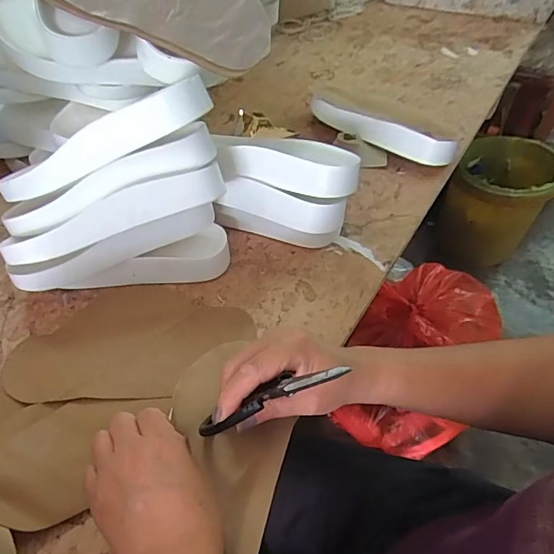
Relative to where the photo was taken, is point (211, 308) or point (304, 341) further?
point (211, 308)

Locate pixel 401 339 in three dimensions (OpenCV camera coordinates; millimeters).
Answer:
(274, 153, 1109)

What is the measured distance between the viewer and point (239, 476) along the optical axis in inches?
13.27

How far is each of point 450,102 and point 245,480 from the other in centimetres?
70.8

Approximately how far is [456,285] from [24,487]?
1.09 metres

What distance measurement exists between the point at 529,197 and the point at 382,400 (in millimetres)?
1230

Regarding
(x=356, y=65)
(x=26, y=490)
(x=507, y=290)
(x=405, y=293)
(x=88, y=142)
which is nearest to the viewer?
(x=26, y=490)

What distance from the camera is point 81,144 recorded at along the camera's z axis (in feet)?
1.43

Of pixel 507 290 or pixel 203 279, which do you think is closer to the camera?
pixel 203 279

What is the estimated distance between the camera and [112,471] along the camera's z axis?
0.27 metres

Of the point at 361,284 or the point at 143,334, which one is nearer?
the point at 143,334

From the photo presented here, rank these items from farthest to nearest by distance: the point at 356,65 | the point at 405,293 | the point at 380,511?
the point at 405,293 → the point at 356,65 → the point at 380,511

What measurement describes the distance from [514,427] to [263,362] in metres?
0.23

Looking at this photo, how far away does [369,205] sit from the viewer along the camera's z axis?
25.24 inches

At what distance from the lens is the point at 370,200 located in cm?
64.8

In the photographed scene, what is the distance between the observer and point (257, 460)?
0.35 meters

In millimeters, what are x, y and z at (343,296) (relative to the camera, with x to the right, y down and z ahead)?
(68, 26, 523)

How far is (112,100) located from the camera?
0.54 metres

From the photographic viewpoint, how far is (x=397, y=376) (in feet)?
1.25

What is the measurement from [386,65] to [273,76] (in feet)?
0.65

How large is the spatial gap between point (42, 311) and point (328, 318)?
311mm

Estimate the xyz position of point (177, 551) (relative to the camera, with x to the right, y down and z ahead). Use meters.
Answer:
(-0.056, 0.158, 0.240)

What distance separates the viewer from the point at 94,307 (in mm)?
491
